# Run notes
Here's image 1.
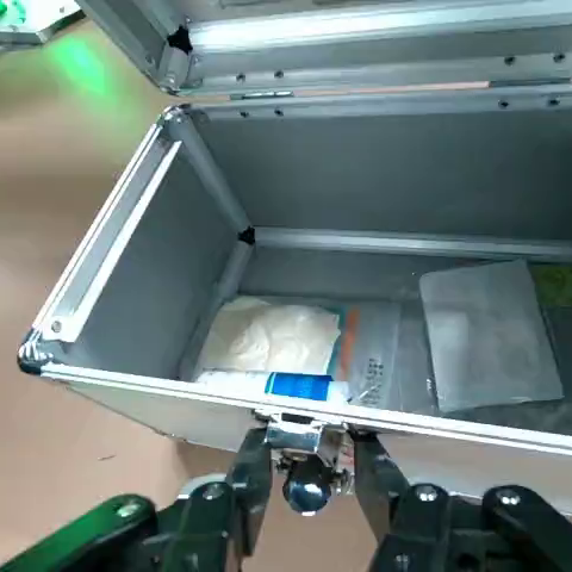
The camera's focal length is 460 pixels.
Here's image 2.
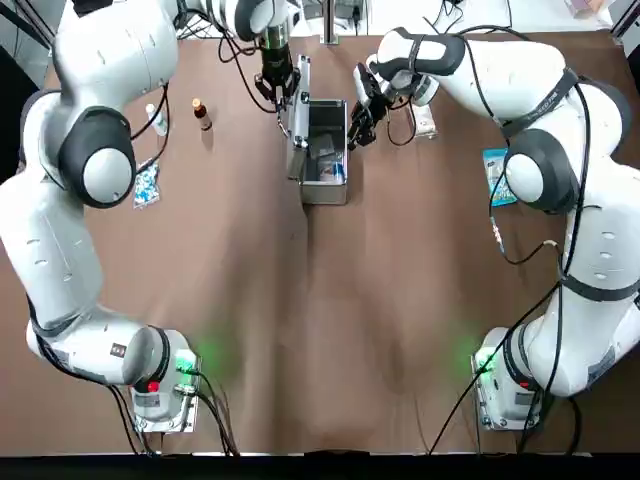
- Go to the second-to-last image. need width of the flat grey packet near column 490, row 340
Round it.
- 6cm.
